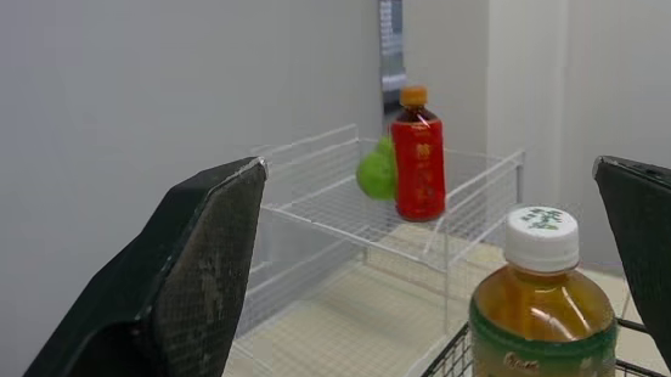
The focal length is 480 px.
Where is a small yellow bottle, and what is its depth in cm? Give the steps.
Pixel: (541, 319)
Edges: (469, 311), (613, 311)
Span in pixels = 613 - 469 = 144 px
Physical span: about 6.1 cm
Distance = focal length * physical span / span in pixels = 480 * 6.1 / 144 = 20.3 cm
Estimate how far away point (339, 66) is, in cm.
84.1
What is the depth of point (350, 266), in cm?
75.1
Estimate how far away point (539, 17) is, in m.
0.957
